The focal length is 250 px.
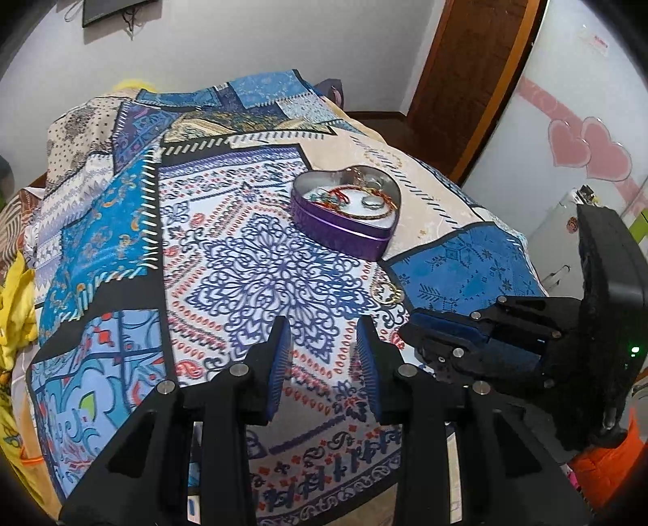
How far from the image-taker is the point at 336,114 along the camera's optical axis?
1.855 ft

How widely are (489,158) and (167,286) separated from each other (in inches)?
51.01

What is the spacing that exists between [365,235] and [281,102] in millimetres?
559

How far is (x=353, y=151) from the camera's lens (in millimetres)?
314

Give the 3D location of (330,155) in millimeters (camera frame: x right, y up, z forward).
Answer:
(7, 133, 296)

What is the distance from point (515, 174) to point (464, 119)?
0.835m

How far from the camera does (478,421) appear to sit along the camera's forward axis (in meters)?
0.051

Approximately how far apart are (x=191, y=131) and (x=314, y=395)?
30.5cm

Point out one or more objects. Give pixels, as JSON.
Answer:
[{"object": "ring", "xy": [387, 292]}]

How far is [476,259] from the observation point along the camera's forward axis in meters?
0.204

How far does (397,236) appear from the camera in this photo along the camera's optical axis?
0.735ft

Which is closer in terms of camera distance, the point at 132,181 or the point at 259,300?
the point at 259,300

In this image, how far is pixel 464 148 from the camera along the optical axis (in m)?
1.482

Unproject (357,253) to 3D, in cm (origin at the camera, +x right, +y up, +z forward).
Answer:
(2.6, 0.6, 19.9)

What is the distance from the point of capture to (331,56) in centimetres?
118.9

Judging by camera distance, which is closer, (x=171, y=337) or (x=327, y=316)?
(x=171, y=337)

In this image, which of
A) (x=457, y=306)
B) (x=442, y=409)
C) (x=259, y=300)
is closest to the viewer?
(x=442, y=409)

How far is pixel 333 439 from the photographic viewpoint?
10.8 cm
